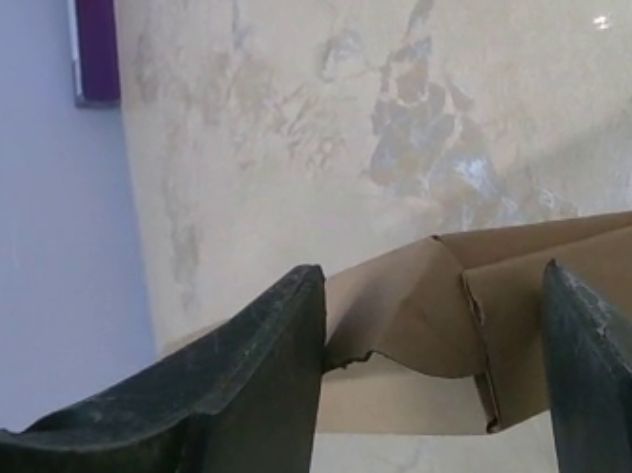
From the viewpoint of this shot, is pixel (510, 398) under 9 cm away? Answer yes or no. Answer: No
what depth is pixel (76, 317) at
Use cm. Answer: Around 84.9 cm.
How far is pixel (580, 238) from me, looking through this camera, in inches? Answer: It's roughly 6.7 in from the lens.
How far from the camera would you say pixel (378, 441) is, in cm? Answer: The depth is 43.6 cm.
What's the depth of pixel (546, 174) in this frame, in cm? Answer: About 29.4 cm from the camera.
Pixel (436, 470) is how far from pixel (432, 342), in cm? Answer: Around 26.8 cm, point to point.
